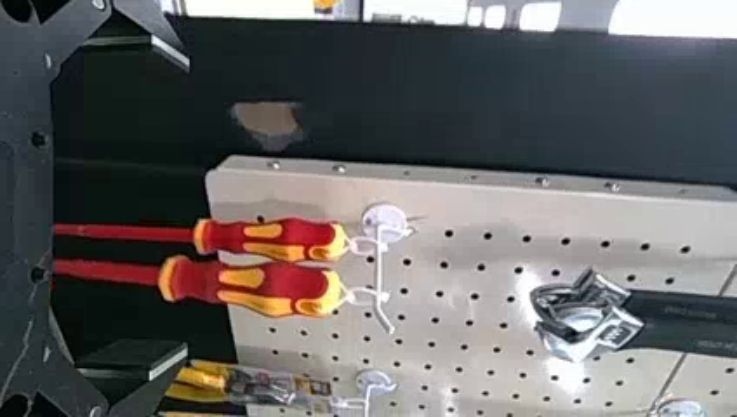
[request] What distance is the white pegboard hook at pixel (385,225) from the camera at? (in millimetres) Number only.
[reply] 281
